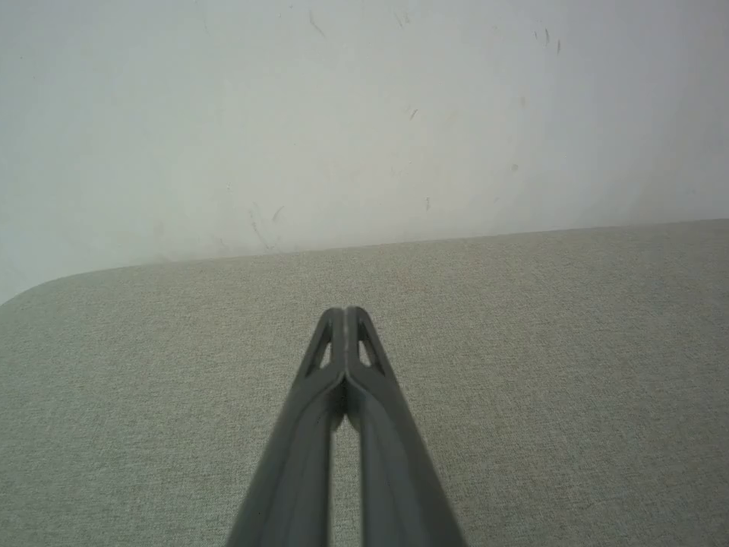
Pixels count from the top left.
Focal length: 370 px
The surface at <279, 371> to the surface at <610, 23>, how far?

around 0.560 meters

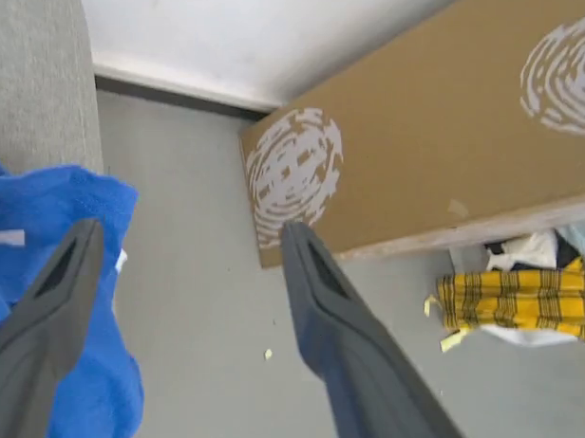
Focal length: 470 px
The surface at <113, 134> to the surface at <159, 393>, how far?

around 0.356 meters

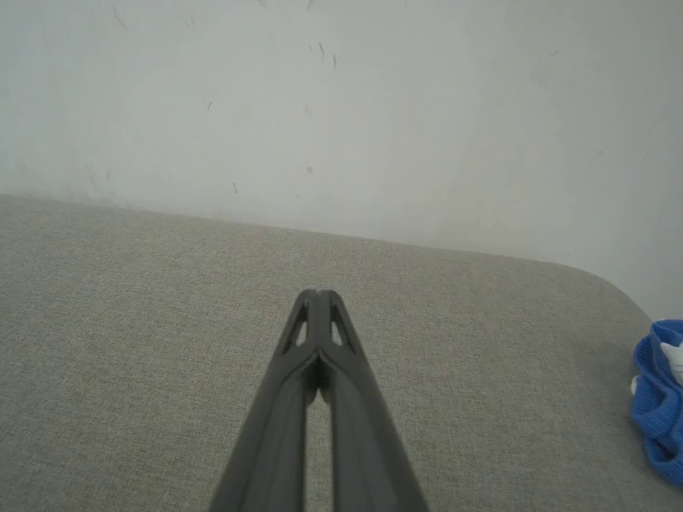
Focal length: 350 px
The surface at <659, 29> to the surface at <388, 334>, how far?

around 0.479 meters

